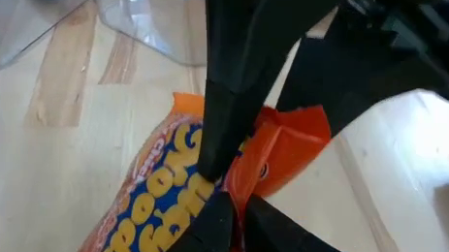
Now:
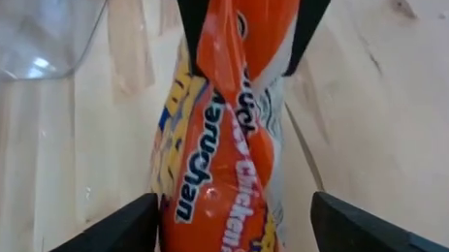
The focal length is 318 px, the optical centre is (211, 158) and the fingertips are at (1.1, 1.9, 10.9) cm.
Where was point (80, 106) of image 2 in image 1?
out of view
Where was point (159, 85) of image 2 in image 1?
[80, 131]
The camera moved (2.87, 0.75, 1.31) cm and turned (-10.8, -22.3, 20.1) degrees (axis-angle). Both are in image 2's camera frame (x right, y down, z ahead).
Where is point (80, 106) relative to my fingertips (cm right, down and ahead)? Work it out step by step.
Match in image 1: out of view, so can't triangulate
Estimated depth ≈ 28.8 cm
Right of the camera = (x - centre x) * depth / focal length = (80 - 211) * 28.8 / 318 = -11.9 cm
Down from the camera = (y - centre y) * depth / focal length = (106 - 158) * 28.8 / 318 = -4.7 cm
Offset = (right, down, depth) - fingertips = (-11.9, -4.7, 28.8) - (1.1, 1.9, 10.9) = (-13.0, -6.6, 17.9) cm
Between the fingers? no
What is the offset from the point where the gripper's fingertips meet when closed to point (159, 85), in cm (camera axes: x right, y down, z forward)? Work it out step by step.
Match in image 1: (80, 131)
Lens distortion: small
With the camera's turn undone = (80, 131) rotated by (10.8, 22.3, -20.1) degrees = (196, 98)
Shift in x = 196 - 159 = 37 px
Pixels from centre = 196 - 211 = -15 px
Depth = (focal length * move right - pixels from centre * move ahead) / shift = (318 * 2.87 - (-15) * 1.31) / 37 = (912.66 - (-19.65)) / 37 = 932.31 / 37 = 25.2 cm
Right of the camera = (x - centre x) * depth / focal length = (159 - 211) * 25.2 / 318 = -4.1 cm
Down from the camera = (y - centre y) * depth / focal length = (85 - 158) * 25.2 / 318 = -5.8 cm
Offset = (right, down, depth) - fingertips = (-4.1, -5.8, 25.2) - (1.1, 1.9, 10.9) = (-5.2, -7.7, 14.3) cm
Between the fingers? no
